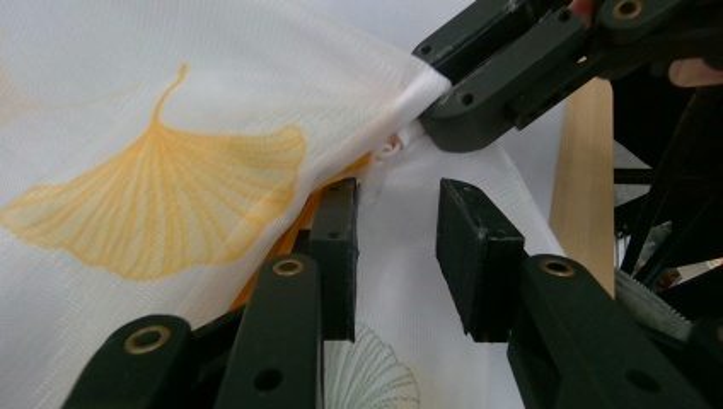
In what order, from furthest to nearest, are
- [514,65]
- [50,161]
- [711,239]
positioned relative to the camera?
[711,239] > [50,161] > [514,65]

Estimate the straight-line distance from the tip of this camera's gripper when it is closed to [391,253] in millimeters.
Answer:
35

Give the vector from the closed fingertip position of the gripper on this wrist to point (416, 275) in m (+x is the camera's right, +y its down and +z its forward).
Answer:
(0.011, 0.025, 0.031)

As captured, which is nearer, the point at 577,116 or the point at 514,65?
the point at 514,65

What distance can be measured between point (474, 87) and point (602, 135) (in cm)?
24.1

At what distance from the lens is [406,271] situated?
5.60 inches

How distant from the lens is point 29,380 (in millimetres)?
81

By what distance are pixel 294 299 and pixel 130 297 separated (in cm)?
6.0

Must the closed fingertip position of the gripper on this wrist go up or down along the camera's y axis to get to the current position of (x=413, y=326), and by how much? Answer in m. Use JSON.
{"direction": "down", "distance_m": 0.042}

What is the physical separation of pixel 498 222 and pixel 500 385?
0.091m

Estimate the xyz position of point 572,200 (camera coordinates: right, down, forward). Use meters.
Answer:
(0.130, -0.003, 0.228)

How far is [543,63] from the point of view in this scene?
8.4cm

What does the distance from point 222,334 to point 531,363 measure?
55 millimetres

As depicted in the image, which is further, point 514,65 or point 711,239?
point 711,239

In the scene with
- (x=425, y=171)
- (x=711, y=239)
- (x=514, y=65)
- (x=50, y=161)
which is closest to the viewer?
(x=514, y=65)

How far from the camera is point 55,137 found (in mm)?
115

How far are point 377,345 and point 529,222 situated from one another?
0.089 metres

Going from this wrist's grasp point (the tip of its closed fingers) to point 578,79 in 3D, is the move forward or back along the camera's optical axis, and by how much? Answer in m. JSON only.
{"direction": "back", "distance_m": 0.024}

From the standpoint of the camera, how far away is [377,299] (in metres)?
0.132

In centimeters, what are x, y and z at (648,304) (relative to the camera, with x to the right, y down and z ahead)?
(21.4, 7.4, 27.3)

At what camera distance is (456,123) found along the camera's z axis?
92mm

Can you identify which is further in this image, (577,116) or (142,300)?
(577,116)

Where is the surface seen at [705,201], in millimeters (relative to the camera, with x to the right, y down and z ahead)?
(939, -8, 1005)

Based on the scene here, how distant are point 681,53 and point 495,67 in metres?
0.043

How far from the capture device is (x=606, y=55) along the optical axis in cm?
8.5

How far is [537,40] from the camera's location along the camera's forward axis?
0.275ft

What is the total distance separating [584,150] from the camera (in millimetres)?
254
